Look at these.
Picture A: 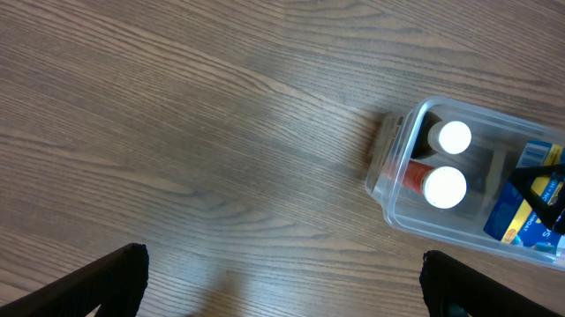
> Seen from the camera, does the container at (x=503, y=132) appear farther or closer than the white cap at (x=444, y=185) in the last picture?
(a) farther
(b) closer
(a) farther
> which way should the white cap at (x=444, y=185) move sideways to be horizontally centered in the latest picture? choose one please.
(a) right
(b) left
(b) left
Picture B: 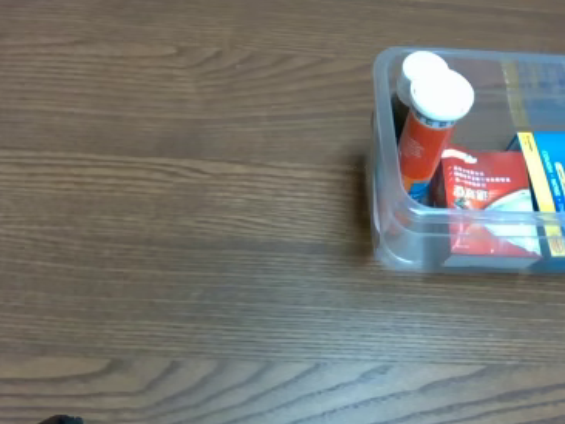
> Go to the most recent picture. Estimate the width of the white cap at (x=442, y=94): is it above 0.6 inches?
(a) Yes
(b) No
(a) Yes
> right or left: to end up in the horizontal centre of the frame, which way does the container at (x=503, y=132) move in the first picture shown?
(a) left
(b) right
(a) left
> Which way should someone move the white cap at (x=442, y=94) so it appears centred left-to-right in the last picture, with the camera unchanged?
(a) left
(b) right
(a) left
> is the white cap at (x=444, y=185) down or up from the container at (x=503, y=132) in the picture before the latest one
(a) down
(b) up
(a) down
